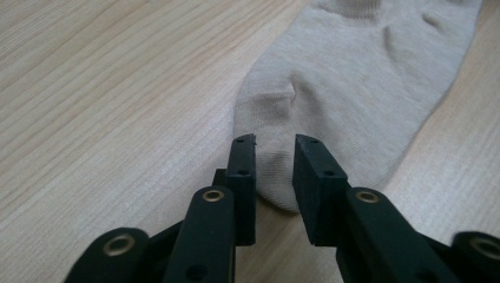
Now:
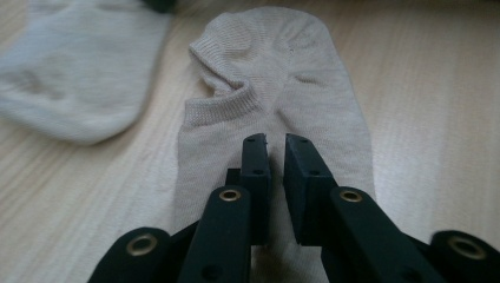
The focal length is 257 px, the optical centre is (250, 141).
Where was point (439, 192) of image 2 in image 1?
out of view
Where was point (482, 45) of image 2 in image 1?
out of view
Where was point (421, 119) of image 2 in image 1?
out of view
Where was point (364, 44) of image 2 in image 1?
out of view
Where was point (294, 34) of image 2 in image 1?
out of view
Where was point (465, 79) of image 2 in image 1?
out of view
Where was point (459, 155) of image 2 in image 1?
out of view
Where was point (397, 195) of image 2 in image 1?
out of view
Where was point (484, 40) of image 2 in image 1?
out of view
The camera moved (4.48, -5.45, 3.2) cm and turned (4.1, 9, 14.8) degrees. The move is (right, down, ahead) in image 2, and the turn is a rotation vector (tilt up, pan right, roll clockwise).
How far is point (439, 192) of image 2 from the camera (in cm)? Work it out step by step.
In image 1: out of view, so can't triangulate
Depth by eye ≈ 11.1 cm
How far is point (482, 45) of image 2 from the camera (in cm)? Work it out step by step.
In image 1: out of view, so can't triangulate
Depth by eye ≈ 15.2 cm
